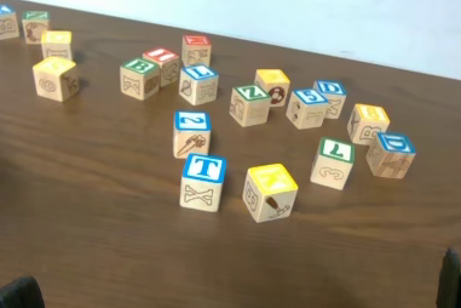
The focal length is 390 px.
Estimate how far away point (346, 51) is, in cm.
56.7
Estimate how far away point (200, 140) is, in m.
0.33
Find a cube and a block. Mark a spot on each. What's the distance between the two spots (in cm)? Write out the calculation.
Cube: pixel (392, 150), depth ≈ 34.7 cm
Block: pixel (269, 187), depth ≈ 28.4 cm
Offset across the image ≈ 11.8 cm
Depth offset = 34.7 − 28.4 = 6.3 cm
Straight-line distance = √(offset across the image² + depth offset²) = √(11.8² + 6.3²) = 13.4 cm
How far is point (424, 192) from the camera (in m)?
0.35
